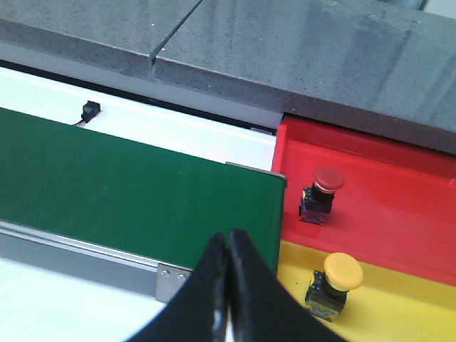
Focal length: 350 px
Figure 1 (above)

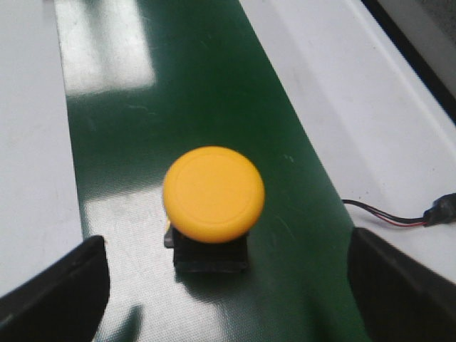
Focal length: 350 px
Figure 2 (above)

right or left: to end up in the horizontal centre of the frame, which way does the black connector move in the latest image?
left

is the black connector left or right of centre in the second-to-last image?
left

